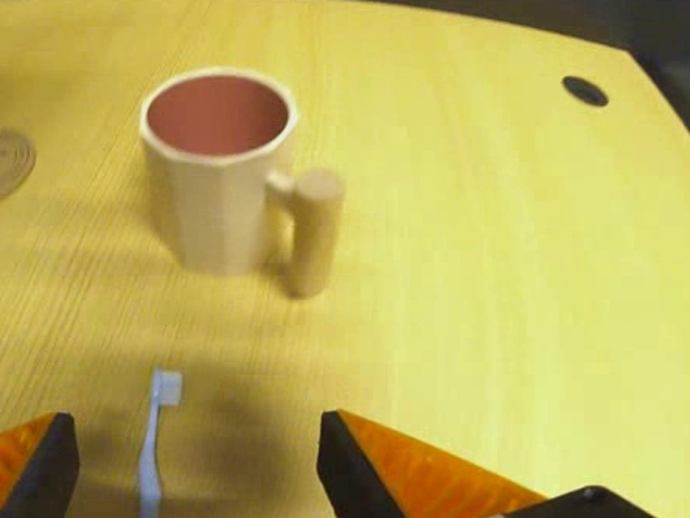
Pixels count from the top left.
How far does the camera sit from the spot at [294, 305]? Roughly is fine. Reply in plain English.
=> Roughly 11 in from the viewpoint.
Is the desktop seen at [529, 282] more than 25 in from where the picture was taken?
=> no
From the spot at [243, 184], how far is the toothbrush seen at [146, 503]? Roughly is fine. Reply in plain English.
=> I get 7 in.
